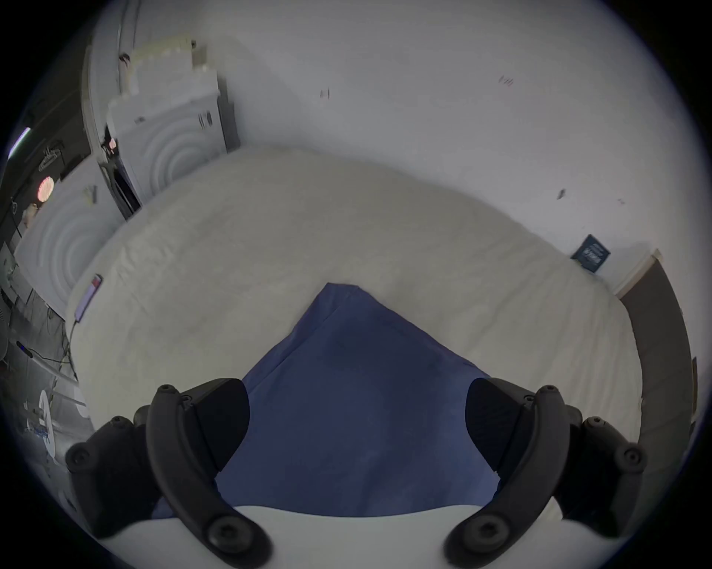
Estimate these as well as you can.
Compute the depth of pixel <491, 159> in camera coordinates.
54.7 cm
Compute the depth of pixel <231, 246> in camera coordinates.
39.2 cm
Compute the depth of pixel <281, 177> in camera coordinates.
58.1 cm
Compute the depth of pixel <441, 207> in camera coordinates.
54.7 cm
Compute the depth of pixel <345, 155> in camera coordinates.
78.7 cm
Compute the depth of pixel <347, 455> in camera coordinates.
20.0 cm
